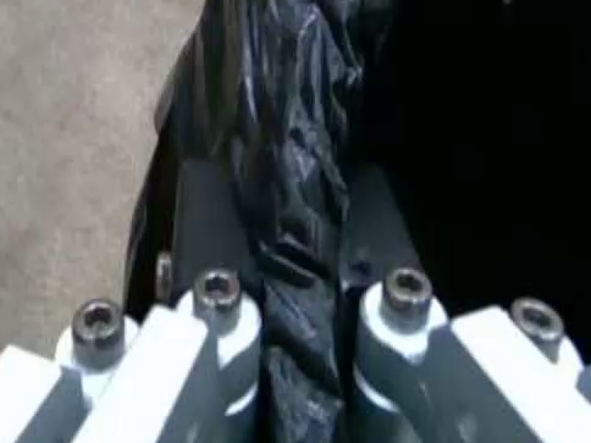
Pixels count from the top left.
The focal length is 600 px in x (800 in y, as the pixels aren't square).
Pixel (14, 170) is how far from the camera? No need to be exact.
Approx. 495 mm
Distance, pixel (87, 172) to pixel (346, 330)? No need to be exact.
Approx. 471 mm
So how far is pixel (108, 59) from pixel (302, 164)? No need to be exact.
Approx. 554 mm
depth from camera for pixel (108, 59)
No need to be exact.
Approx. 608 mm
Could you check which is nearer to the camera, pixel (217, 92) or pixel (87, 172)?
Pixel (217, 92)
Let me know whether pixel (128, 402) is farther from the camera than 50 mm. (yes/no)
Yes
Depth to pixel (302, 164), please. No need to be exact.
Approx. 105 mm
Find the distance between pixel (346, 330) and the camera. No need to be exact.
Approx. 102 mm
